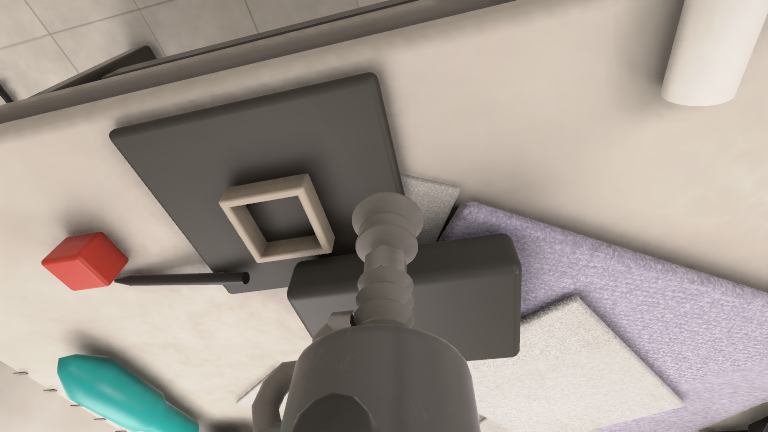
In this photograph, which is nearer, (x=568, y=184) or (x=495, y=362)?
(x=568, y=184)

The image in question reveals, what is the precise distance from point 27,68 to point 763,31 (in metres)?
1.66

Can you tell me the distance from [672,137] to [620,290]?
0.677ft

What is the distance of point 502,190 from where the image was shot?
15.93 inches

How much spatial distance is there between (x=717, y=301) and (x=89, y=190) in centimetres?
80.4

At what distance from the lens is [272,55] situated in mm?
367

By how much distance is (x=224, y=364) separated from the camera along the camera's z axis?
674 mm

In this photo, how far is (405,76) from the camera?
0.33m

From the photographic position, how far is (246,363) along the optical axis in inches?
26.35

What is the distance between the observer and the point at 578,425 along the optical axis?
2.312 feet

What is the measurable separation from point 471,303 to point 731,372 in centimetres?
53.7

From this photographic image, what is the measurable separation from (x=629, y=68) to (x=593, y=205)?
0.15 meters

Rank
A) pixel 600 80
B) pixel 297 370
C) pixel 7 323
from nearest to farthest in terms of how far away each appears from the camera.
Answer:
pixel 297 370, pixel 600 80, pixel 7 323

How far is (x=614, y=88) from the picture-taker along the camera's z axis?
329mm

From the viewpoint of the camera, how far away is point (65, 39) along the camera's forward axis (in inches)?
41.40

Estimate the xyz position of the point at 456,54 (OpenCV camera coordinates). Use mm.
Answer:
(64, -142, 315)

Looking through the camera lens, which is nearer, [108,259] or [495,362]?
[108,259]

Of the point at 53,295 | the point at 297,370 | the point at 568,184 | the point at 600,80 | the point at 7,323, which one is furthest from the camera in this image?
the point at 7,323

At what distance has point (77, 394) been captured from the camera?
60.5cm

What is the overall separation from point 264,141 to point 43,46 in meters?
1.22

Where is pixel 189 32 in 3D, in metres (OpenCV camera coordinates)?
(-0.560, -0.529, 1.030)

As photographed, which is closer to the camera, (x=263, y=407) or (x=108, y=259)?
(x=263, y=407)

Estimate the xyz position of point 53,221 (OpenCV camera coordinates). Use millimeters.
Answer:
(-420, 7, 455)
